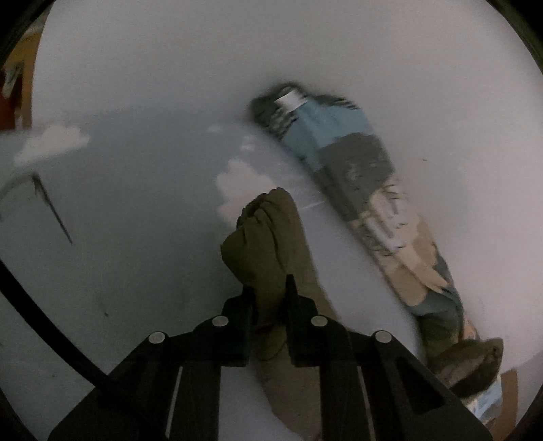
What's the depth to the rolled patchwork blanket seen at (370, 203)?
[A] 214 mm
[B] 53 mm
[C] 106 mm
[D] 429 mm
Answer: D
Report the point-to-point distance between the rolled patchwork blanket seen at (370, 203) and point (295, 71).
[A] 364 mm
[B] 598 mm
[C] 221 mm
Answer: A
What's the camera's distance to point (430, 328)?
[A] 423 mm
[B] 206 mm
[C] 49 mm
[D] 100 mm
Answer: A
